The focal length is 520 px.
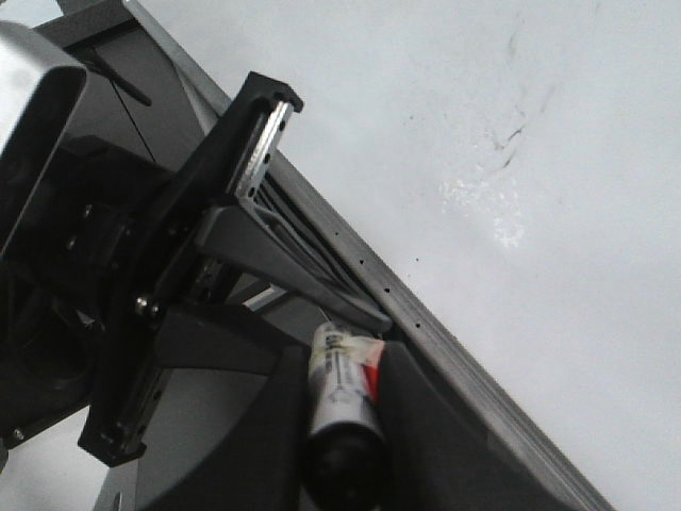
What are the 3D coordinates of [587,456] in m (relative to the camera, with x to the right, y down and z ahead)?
(0.106, 0.092, 0.230)

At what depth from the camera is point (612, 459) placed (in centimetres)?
22.3

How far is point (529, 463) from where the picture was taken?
24.2 centimetres

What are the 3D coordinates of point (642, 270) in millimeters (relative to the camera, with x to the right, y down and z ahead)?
(127, 11, 225)

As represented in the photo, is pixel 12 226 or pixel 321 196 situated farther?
pixel 321 196

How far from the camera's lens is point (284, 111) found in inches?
8.25

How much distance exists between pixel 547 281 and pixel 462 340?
5.6cm

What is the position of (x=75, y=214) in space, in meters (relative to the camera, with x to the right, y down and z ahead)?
(-0.097, -0.011, 0.189)

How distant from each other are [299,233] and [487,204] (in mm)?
168

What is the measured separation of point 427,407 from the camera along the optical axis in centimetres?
8.4

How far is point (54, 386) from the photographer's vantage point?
0.392m

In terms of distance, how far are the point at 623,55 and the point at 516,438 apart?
18.5 cm

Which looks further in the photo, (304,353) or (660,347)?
(660,347)

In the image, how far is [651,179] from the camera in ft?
0.745

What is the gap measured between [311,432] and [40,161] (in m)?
0.127

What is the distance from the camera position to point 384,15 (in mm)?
363

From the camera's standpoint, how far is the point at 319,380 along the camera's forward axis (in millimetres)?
101

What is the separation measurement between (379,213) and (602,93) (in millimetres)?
145

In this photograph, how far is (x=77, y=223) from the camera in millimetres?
188

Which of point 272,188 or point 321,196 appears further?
point 272,188

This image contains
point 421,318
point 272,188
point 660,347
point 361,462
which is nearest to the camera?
point 361,462

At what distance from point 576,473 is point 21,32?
26.5cm

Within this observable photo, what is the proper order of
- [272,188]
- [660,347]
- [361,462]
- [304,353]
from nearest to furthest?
[361,462], [304,353], [660,347], [272,188]
